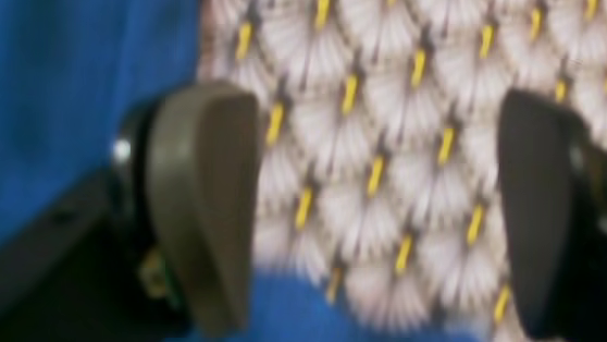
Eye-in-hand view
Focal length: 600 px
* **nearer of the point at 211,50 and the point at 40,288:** The point at 40,288.
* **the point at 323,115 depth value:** 7.7 inches.
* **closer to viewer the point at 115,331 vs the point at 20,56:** The point at 115,331.
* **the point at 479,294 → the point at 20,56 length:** 6.4 inches.
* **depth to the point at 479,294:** 8.0 inches.
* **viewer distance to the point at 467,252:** 8.0 inches.
